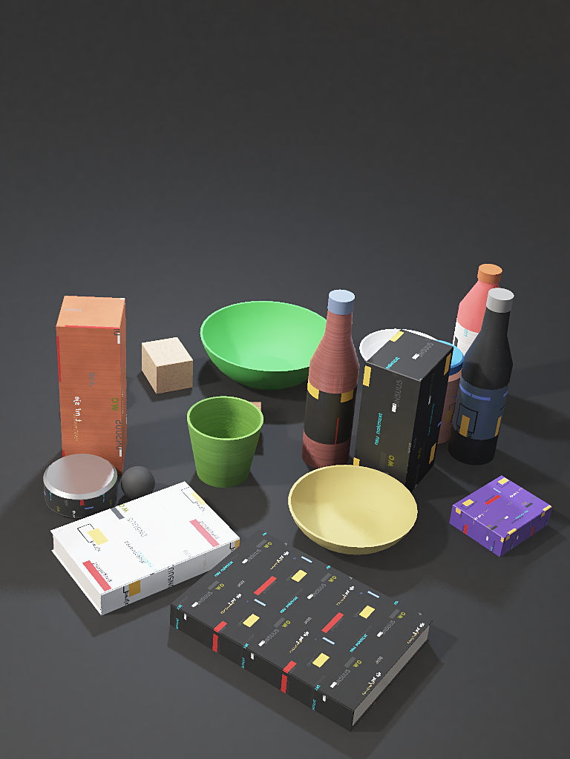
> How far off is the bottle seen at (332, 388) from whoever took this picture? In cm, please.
135 centimeters
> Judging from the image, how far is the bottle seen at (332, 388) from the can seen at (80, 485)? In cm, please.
31 centimeters
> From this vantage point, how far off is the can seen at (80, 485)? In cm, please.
131 centimeters
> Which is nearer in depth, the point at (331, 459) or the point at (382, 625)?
the point at (382, 625)
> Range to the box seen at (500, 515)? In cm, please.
132 centimeters
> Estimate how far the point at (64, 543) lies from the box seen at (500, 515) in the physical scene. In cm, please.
50 centimeters
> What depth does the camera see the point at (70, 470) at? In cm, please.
133 centimeters
